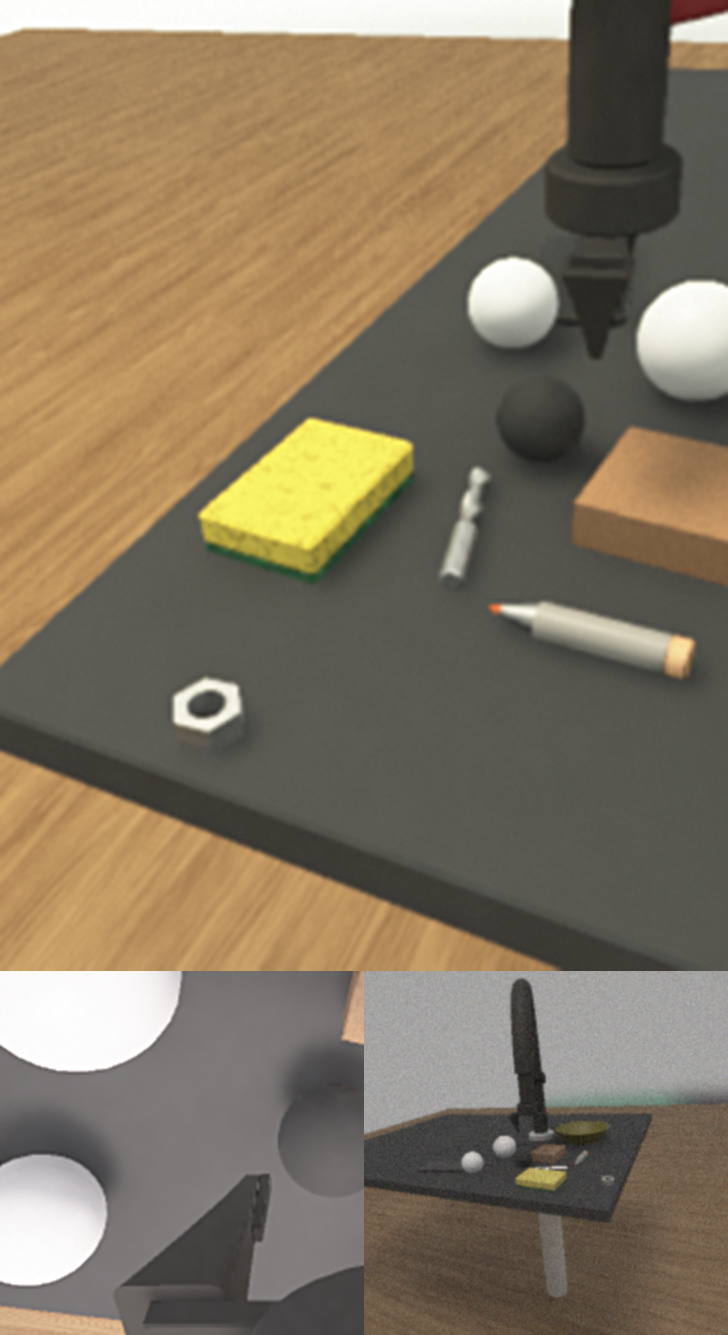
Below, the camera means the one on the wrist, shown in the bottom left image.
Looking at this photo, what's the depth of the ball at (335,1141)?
Maybe 20.2 centimeters.

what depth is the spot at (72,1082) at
Approximately 27.2 centimeters.

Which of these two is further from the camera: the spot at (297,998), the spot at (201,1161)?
Probably the spot at (201,1161).

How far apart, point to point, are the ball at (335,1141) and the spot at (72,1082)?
Around 12.7 centimeters, point to point.

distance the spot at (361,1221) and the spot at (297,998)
Approximately 12.4 centimeters.

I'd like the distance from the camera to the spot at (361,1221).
About 27.8 centimeters.

